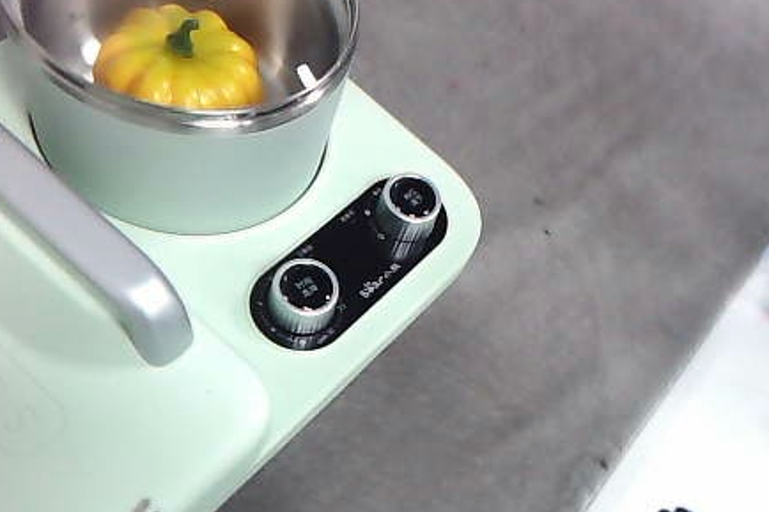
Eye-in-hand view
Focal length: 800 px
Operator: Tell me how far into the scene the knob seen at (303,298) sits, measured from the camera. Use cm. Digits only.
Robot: 39.1
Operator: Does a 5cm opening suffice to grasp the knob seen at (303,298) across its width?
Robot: yes
